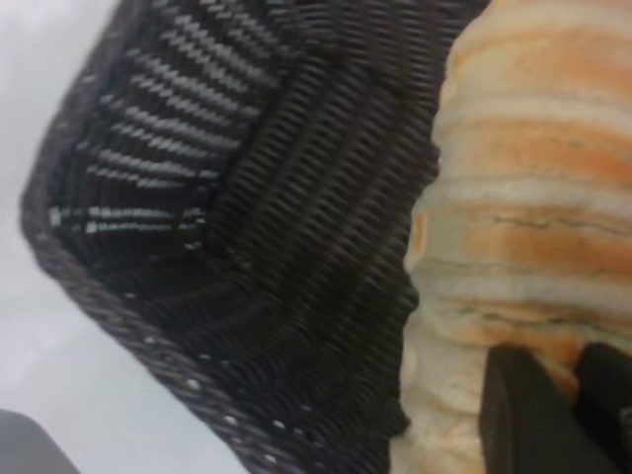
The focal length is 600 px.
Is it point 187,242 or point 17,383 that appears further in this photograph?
point 17,383

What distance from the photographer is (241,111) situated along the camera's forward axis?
0.36 m

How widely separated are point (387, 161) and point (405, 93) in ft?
0.13

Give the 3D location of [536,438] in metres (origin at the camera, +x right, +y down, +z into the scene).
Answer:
(0.034, 0.029, 0.090)

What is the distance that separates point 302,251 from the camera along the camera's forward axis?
0.35m

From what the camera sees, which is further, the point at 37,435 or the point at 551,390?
the point at 37,435

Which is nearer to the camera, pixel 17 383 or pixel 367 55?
pixel 367 55

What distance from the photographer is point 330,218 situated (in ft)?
1.14

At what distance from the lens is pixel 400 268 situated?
0.33 metres

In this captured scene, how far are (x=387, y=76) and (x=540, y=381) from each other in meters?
0.26

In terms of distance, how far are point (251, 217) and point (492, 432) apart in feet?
0.89

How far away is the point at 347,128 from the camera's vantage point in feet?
1.14

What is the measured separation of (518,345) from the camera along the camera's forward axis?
123 millimetres

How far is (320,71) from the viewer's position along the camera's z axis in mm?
355

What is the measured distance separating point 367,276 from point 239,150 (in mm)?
113

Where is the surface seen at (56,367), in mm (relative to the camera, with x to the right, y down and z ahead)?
(-167, 83, 399)

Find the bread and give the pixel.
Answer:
(533, 197)

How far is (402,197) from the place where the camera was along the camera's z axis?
0.34 m
